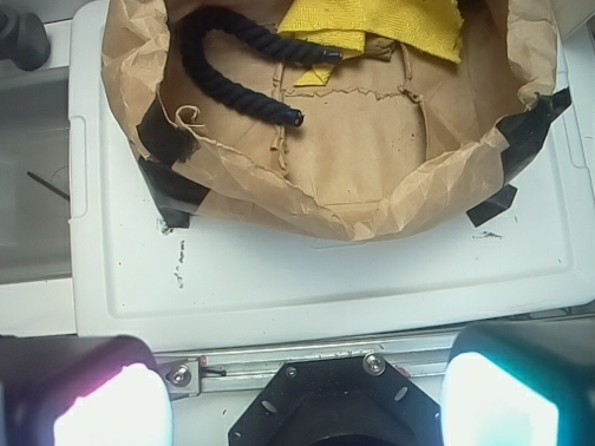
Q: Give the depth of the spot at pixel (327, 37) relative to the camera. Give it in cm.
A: About 29.0 cm.
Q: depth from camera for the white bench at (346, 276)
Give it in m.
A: About 0.294 m.
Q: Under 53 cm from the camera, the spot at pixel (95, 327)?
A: Yes.
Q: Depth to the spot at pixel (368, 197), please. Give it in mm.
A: About 298 mm.
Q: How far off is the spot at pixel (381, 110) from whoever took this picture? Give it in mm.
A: About 303 mm.
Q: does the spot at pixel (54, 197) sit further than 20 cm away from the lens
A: Yes.
